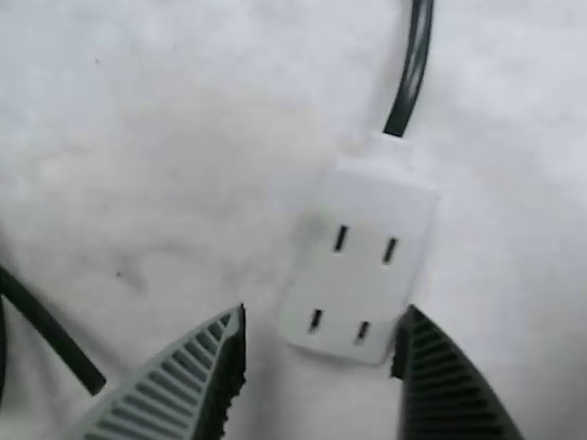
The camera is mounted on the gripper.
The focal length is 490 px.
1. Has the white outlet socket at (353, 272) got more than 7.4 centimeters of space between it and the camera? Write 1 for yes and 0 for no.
1
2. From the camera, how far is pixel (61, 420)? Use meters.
0.16
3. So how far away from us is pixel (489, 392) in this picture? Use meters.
0.09
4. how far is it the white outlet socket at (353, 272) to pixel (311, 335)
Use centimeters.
2
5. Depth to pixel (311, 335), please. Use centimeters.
14
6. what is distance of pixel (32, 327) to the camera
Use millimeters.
147
